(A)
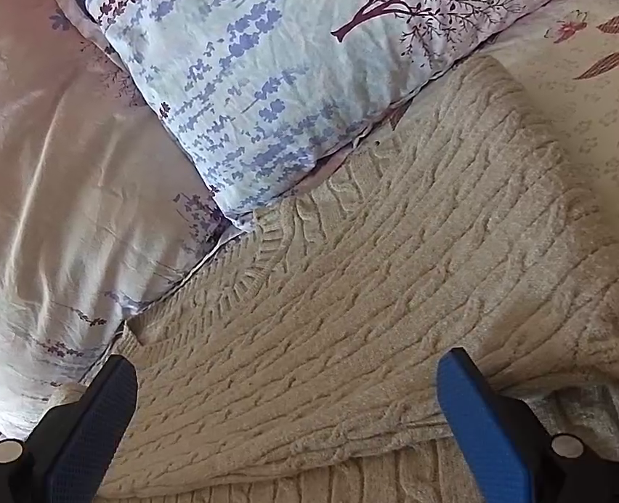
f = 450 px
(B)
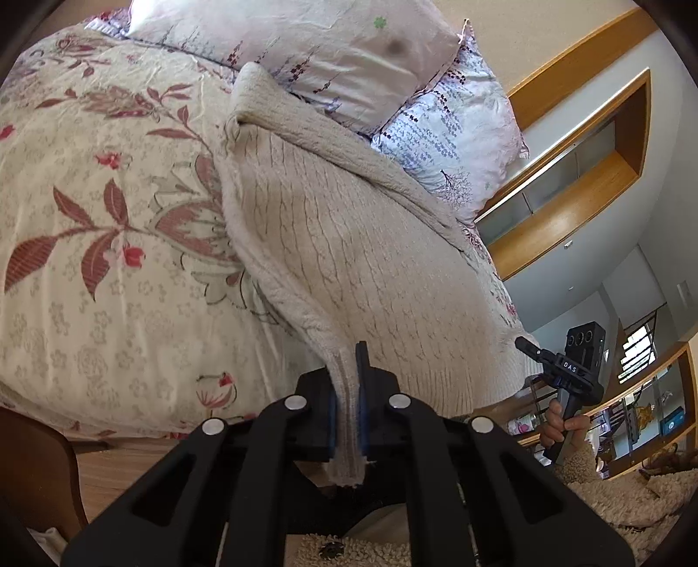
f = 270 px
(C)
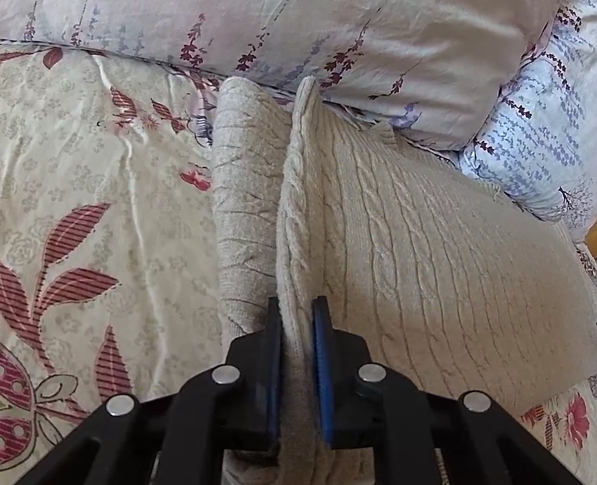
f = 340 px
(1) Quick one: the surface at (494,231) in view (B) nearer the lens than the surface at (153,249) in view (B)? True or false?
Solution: false
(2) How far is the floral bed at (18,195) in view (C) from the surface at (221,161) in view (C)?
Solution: Estimated: 9 cm.
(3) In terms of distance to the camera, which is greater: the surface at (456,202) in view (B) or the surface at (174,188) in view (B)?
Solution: the surface at (456,202) in view (B)
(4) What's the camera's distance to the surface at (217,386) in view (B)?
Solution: About 10 cm.
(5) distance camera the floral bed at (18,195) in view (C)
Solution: Its depth is about 11 cm.
